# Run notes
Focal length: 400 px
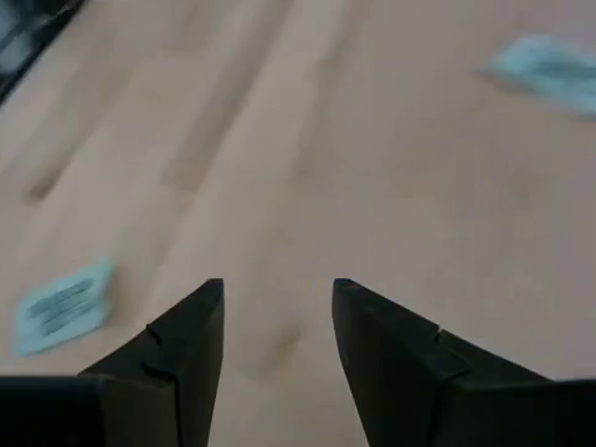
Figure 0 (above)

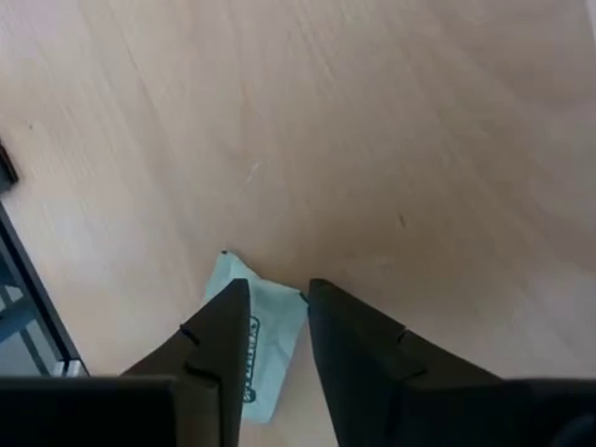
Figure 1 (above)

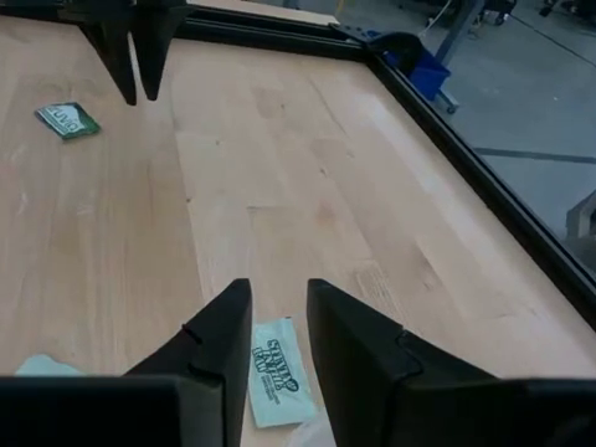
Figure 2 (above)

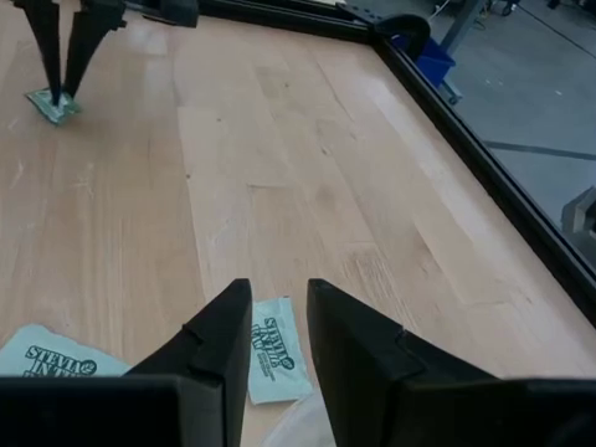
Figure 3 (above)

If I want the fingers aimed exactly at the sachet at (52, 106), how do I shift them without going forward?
Left: 15.6 cm and up: 3.4 cm

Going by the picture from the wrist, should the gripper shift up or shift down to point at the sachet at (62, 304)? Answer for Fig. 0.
Down

